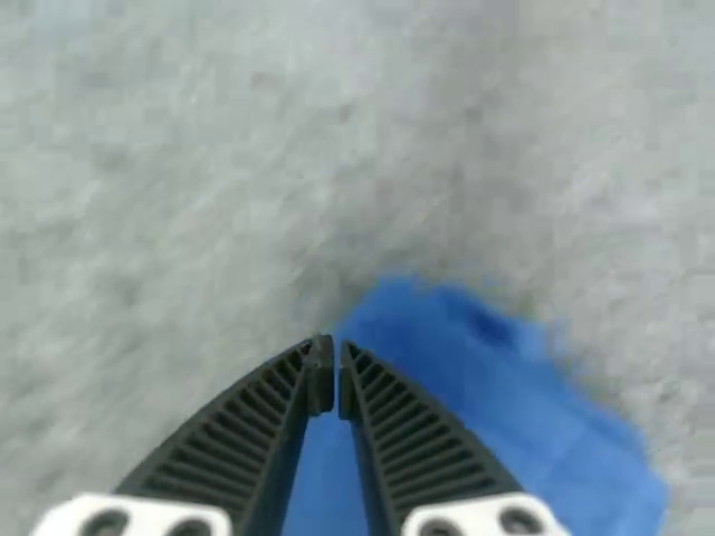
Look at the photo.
From the camera, how far is the point at (450, 213)?
1) 0.289 metres
2) 0.463 metres
3) 0.180 metres
4) 0.113 metres
=> 3
please estimate depth for the blue shirt at (497, 419)
1) 0.090 metres
2) 0.165 metres
3) 0.049 metres
=> 2
How distant is the point at (447, 182) from the point at (167, 230)?
1) 0.056 metres
2) 0.095 metres
3) 0.033 metres
=> 2
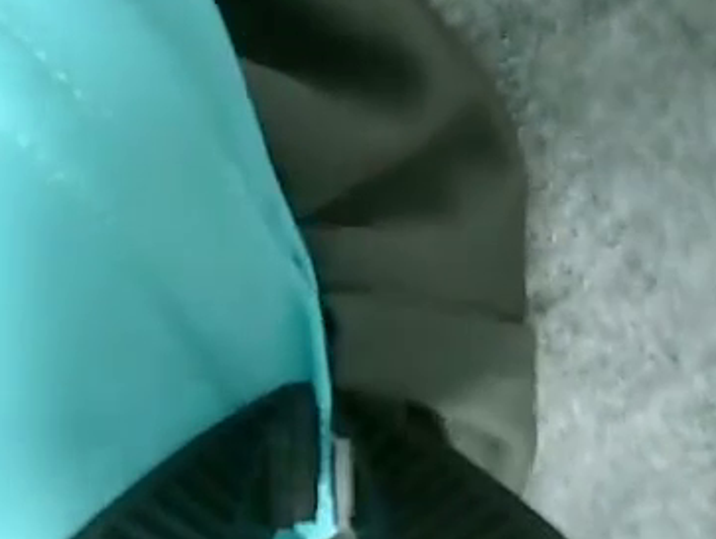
From the camera, how far is the dark shirt at (395, 237)?
1) 0.044 metres
2) 0.132 metres
3) 0.026 metres
4) 0.077 metres
=> 2
please estimate depth for the point at (640, 366)
1) 0.158 metres
2) 0.074 metres
=> 1
How distant is the point at (574, 72) from the dark shirt at (395, 237)?
1) 0.019 metres
2) 0.039 metres
=> 2
